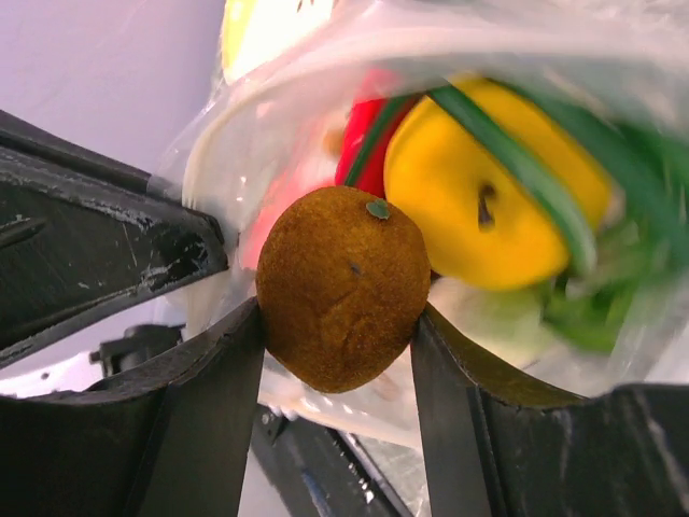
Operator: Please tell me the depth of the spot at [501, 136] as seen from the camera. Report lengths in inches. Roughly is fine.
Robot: Depth: 5 inches.
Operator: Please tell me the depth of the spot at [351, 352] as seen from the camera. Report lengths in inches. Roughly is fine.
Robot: Depth: 5 inches.
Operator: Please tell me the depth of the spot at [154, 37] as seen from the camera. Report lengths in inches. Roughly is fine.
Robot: Depth: 20 inches.
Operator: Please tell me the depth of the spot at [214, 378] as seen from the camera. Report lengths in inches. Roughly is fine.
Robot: Depth: 4 inches.
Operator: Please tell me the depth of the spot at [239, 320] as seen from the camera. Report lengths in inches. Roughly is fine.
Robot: Depth: 5 inches.
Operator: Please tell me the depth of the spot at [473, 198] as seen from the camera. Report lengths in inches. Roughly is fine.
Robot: Depth: 6 inches.
